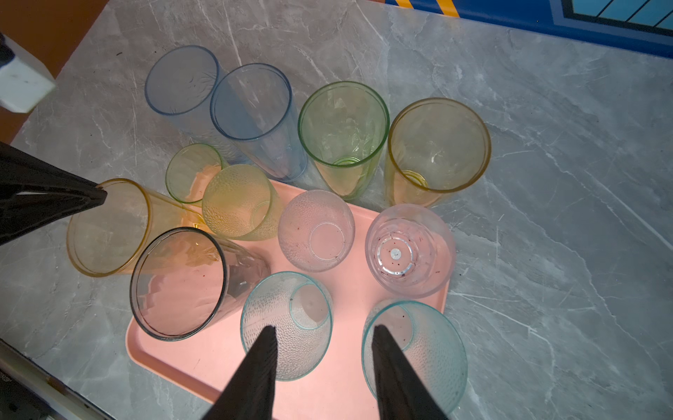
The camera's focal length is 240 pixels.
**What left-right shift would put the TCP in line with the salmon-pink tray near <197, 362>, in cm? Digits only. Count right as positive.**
-17.3

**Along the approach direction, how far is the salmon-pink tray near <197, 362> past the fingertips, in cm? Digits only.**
12.5

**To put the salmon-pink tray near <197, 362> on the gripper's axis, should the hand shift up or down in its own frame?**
down

